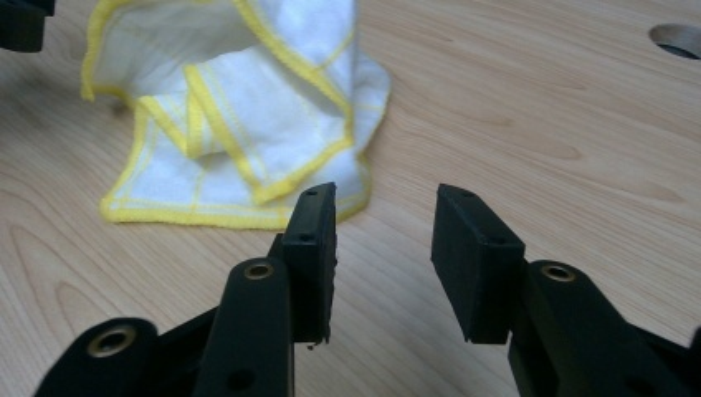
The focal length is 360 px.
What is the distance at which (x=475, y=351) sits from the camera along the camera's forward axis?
5.62 inches

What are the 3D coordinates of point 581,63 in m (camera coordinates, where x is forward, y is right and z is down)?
(0.254, 0.165, -0.096)

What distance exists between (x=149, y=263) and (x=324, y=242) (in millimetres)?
126

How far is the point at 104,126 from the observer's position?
22.4 centimetres

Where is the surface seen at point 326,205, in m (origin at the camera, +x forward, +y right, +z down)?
(0.091, -0.006, 0.002)

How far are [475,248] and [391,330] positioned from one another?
0.085m

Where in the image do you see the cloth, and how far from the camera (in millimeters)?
[248, 106], 180 millimeters

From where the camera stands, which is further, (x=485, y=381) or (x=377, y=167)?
(x=377, y=167)

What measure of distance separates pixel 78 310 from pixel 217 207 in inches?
2.85

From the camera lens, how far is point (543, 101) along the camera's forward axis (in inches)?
9.08

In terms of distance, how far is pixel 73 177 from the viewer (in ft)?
0.653

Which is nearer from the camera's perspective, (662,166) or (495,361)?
(495,361)

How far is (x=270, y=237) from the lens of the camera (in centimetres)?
17.5

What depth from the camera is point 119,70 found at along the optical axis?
0.673 ft

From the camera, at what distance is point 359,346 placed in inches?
5.70

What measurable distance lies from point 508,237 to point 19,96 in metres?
0.317

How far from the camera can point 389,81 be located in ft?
0.745

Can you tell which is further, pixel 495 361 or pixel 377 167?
pixel 377 167
